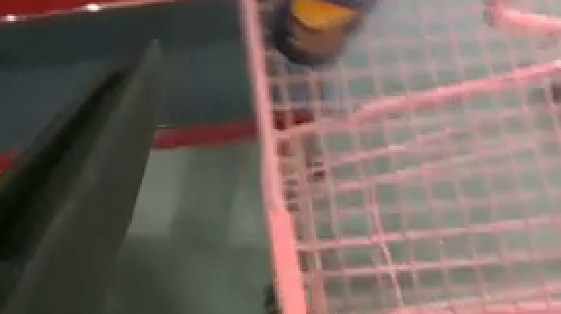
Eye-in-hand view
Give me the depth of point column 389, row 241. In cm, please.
106.5
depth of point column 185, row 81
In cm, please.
103.7
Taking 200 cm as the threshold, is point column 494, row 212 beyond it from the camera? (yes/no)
no
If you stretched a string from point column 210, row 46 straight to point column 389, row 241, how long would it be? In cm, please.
40.9
